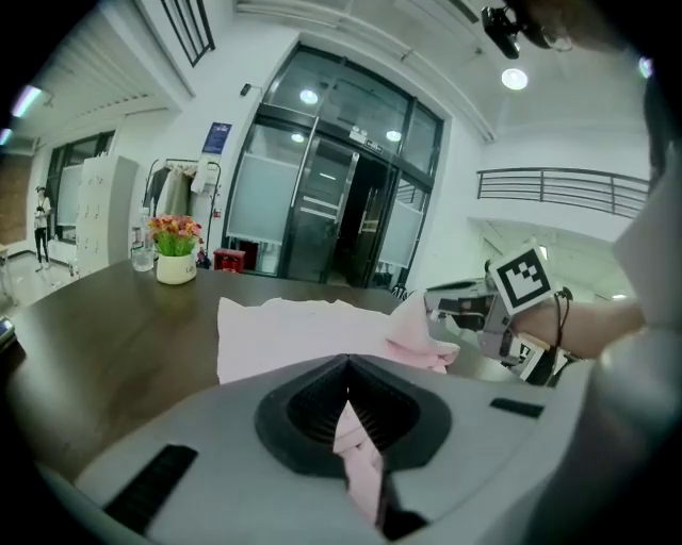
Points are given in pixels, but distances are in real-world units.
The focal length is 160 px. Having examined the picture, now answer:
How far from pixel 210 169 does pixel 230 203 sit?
0.59 m

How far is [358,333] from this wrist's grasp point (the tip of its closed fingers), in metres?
0.28

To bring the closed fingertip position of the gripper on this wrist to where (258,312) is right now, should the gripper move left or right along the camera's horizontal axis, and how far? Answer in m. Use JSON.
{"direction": "left", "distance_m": 0.200}

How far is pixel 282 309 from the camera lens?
0.38 m

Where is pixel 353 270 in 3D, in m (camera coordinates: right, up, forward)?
(0.202, 0.078, 3.448)

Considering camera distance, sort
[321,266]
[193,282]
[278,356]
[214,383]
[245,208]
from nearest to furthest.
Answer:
1. [214,383]
2. [278,356]
3. [193,282]
4. [245,208]
5. [321,266]

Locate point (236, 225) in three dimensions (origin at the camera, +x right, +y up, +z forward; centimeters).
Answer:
(-162.4, 74.8, 211.6)

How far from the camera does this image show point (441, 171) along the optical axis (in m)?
2.74

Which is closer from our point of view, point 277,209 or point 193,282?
point 193,282

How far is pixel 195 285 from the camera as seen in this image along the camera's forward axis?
36.4 cm

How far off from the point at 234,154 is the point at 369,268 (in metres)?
2.80

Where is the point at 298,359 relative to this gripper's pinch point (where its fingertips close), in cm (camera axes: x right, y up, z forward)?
(-8.1, -8.5, 13.1)

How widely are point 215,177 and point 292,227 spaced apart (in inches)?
50.18

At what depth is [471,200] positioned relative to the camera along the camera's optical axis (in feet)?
10.11

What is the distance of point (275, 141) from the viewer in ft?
6.32

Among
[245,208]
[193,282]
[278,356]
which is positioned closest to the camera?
[278,356]

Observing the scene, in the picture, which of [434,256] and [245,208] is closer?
[245,208]

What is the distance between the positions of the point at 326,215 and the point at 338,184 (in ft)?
1.79

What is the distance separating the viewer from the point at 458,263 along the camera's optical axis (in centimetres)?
354.4

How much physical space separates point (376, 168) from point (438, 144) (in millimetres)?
1830

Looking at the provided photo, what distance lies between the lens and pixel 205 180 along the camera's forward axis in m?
1.39

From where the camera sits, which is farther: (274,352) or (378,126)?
(378,126)

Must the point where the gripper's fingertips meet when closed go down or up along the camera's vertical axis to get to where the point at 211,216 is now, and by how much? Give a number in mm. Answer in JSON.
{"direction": "up", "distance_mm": 726}

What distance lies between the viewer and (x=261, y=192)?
6.894 feet

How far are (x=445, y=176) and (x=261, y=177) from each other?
3.42m

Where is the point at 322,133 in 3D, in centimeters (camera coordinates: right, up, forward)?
(-33.5, 220.2, 203.1)

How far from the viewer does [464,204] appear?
306.2cm
